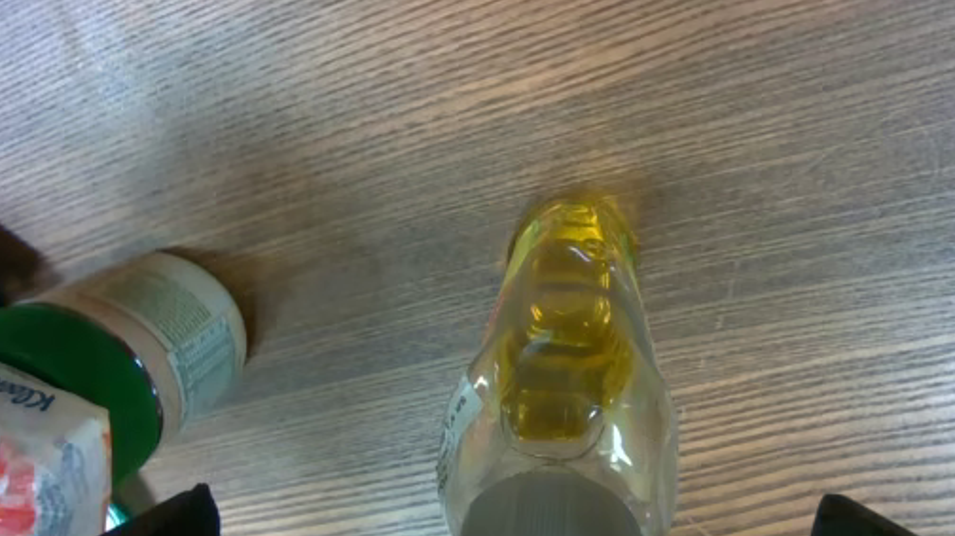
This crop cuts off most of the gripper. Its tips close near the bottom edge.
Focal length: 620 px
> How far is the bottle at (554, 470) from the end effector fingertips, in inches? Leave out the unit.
0.4
